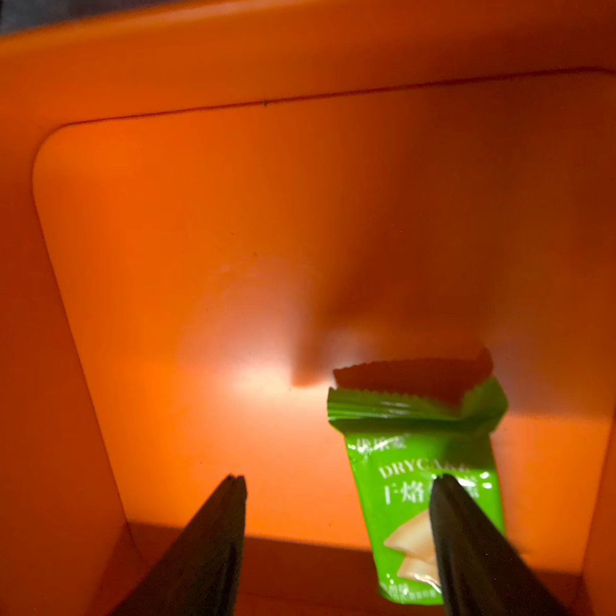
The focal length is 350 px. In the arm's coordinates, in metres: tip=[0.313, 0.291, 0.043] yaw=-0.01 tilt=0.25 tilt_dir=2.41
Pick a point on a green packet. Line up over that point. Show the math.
Green packet: pixel (412, 463)
Going straight down, the gripper lands at: (345, 454)
Offset right in the picture ≈ 0.021 m
Offset up in the picture ≈ 0.000 m
Picture right, in the arm's axes = (cos(yaw), sin(yaw)) = (cos(-0.01), sin(-0.01)) = (1.000, -0.010)
Picture up, in the arm's axes = (-sin(yaw), cos(yaw)) = (0.010, 1.000)
Move = offset right · picture right + offset up · picture up = 0.021 · (1.000, -0.010) + 0.000 · (0.010, 1.000) = (0.021, 0.000) m
New position = tip + move = (0.313, 0.291) + (0.021, 0.000) = (0.334, 0.291) m
Length of the move = √(0.021² + 0.000²) = 0.021 m
Lined up before the move (within 0.02 m)? 0.021 ≥ 0.02, so no
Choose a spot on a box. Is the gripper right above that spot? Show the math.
Box: pixel (220, 239)
Going straight down, the gripper lands at: (345, 454)
Offset right in the picture ≈ -0.043 m
Offset up in the picture ≈ 0.062 m
Picture right, in the arm's axes = (cos(yaw), sin(yaw)) = (cos(-0.01), sin(-0.01)) = (1.000, -0.010)
Picture up, in the arm's axes = (-sin(yaw), cos(yaw)) = (0.010, 1.000)
Move = offset right · picture right + offset up · picture up = -0.043 · (1.000, -0.010) + 0.062 · (0.010, 1.000) = (-0.042, 0.062) m
New position = tip + move = (0.313, 0.291) + (-0.042, 0.062) = (0.271, 0.353) m
Length of the move = √((-0.042)² + 0.062²) = 0.075 m
Lined up (within 0.02 m)? 0.075 ≥ 0.02, so no
